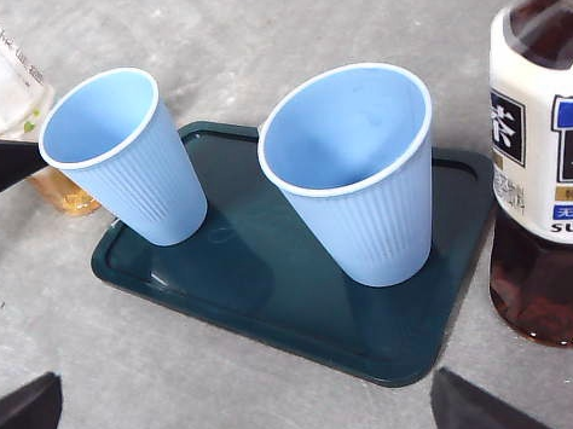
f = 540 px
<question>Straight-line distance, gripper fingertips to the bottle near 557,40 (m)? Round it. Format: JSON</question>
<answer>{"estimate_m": 0.13}</answer>
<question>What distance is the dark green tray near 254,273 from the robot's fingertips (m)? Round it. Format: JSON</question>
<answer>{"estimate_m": 0.24}</answer>
